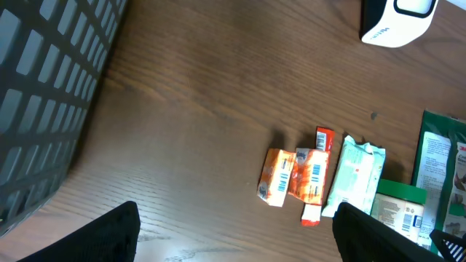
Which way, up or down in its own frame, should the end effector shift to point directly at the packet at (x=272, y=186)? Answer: down
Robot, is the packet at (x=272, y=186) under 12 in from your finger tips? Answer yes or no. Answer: yes
